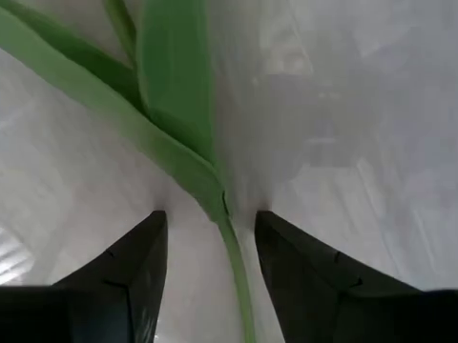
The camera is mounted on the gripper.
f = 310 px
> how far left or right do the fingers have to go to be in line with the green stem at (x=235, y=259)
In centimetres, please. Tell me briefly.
My estimate is 0.7 centimetres to the right.
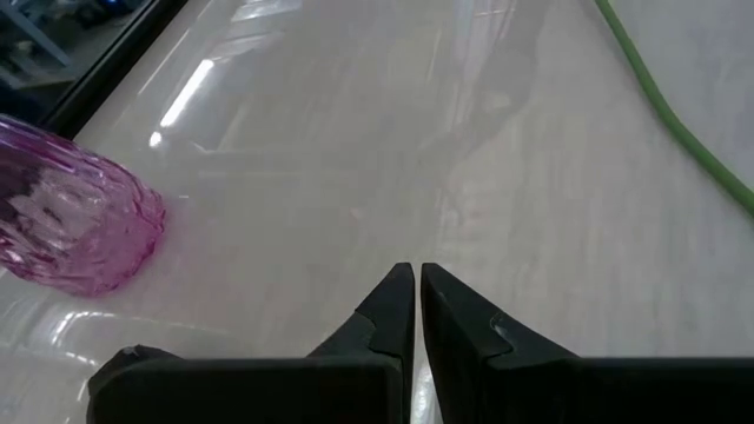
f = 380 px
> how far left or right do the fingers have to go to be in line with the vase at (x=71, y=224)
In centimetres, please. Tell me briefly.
My estimate is 14.1 centimetres to the left.
